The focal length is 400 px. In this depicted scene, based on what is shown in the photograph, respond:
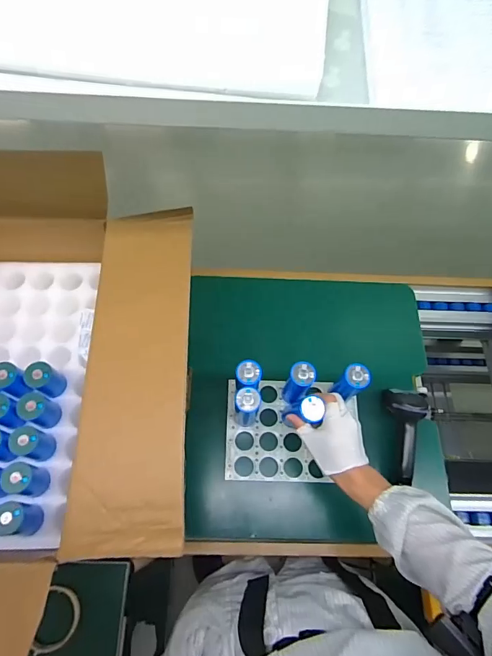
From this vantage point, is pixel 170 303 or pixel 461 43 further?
pixel 170 303

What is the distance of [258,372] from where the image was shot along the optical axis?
2.036ft

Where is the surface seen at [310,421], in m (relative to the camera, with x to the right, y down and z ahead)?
(0.097, 0.141, 0.600)

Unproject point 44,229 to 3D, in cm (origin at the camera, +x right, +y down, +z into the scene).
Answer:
(-37.3, -18.3, 73.9)

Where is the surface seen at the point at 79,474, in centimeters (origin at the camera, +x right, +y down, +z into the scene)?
(-19.9, 17.4, 47.6)

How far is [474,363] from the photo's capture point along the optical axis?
48.07 inches

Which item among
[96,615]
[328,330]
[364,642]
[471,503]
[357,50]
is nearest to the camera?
[357,50]

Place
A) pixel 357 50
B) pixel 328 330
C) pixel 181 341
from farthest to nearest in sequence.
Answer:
pixel 328 330 > pixel 181 341 > pixel 357 50

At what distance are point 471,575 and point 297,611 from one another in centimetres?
20.3

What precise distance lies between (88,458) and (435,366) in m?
1.099

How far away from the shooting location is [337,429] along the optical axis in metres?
0.580

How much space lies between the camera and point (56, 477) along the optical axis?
1.926 feet

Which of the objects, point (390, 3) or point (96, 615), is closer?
point (390, 3)

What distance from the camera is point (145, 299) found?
1.818 ft

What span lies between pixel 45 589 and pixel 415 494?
17.86 inches

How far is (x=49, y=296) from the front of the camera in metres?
0.705

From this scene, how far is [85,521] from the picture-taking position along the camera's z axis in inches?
17.85

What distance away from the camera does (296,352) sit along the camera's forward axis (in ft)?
3.241

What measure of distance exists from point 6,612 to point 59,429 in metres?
0.262

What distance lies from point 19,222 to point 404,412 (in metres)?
0.759

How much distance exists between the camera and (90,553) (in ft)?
1.441

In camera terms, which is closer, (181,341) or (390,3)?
(390,3)

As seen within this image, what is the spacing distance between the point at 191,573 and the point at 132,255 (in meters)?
1.165
